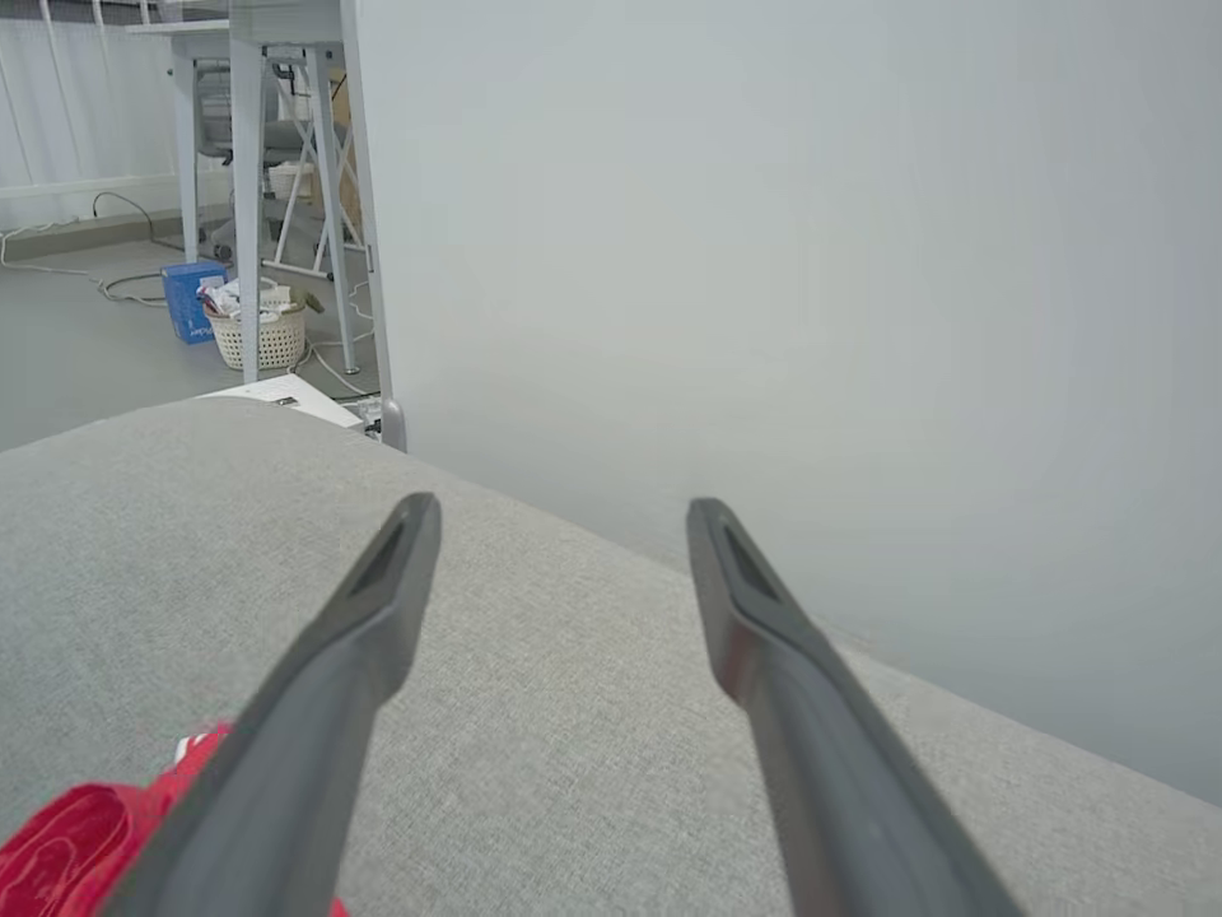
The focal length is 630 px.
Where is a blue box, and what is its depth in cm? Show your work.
Position in the image: (183, 275)
Opposite edges: (192, 263), (204, 340)
Apparent size = √((204 - 192)² + (340 - 263)²) = 78 px
Real size ≈ 22.0 cm
Depth = focal length × real size / apparent size = 630 × 22.0 / 78 = 177.7 cm
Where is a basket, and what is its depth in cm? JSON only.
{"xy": [280, 352], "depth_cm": 158.6}
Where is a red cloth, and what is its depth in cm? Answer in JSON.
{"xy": [60, 864], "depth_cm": 19.3}
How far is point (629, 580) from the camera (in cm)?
40.6
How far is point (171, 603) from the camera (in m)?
0.359
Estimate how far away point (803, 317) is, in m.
0.482
